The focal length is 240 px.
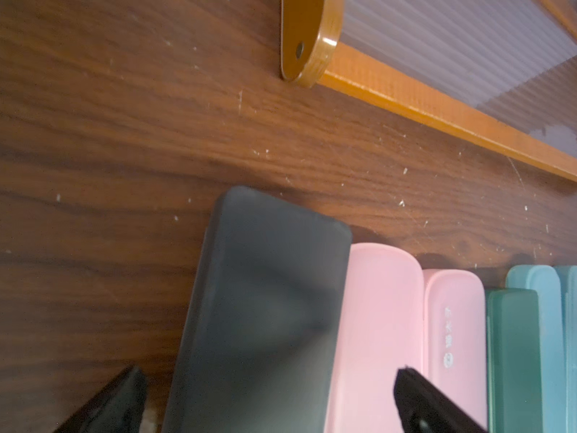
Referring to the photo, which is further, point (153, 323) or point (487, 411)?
point (487, 411)

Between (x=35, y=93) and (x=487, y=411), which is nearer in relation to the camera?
(x=35, y=93)

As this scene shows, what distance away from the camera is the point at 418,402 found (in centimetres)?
7.7

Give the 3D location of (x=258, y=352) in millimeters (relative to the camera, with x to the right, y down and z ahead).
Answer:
(-13, 53, 98)

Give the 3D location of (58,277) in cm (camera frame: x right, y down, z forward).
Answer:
(-9.2, 2.3, 9.1)

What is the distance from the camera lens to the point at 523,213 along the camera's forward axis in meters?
0.290

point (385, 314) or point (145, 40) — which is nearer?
point (145, 40)

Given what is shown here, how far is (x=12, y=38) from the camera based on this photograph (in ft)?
0.309

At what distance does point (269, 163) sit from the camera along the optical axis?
14.2cm

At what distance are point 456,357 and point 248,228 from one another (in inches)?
7.00

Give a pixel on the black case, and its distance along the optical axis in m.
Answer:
(260, 300), 0.101 m

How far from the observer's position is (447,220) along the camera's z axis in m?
0.219

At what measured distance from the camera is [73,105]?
0.101 metres

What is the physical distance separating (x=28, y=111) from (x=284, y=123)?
0.378 ft

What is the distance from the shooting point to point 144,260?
10.6 centimetres

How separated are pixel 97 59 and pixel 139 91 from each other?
0.061 ft

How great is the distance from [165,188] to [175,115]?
0.034 m

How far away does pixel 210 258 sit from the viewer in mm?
97
